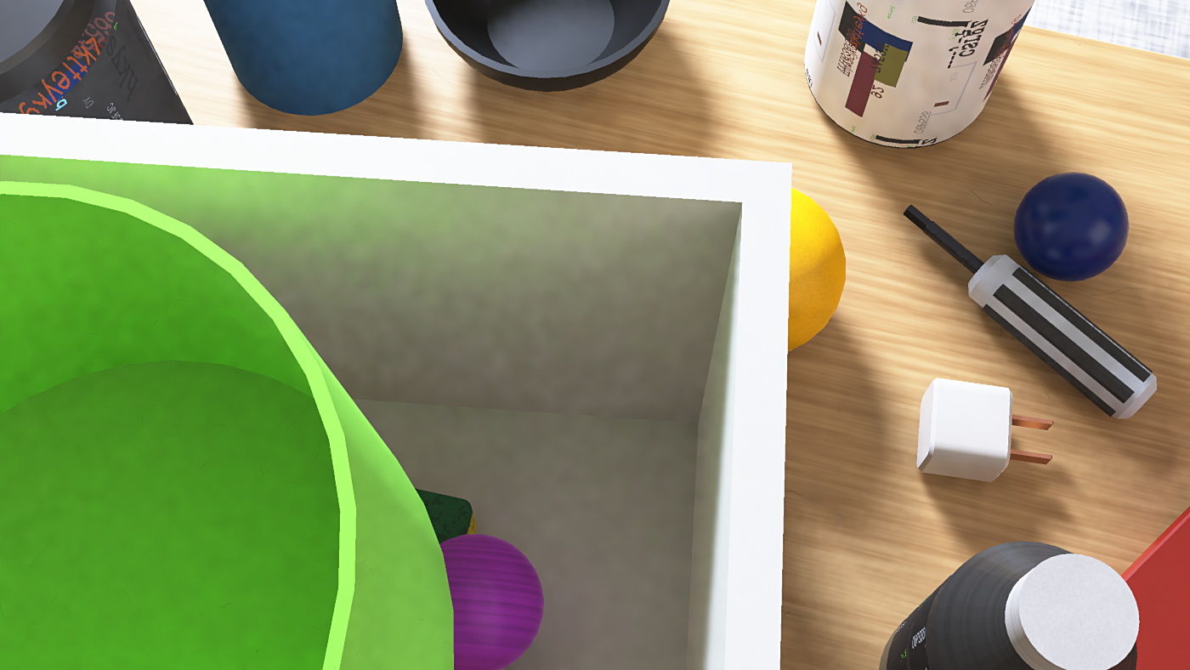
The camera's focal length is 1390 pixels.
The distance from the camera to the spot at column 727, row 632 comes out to 30.2 centimetres.
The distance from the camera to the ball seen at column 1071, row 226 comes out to 48.7 centimetres.
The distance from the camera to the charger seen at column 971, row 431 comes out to 47.2 centimetres.
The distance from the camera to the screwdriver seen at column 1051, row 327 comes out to 49.1 centimetres.
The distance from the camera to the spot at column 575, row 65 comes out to 55.2 centimetres.
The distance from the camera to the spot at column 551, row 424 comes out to 49.6 centimetres.
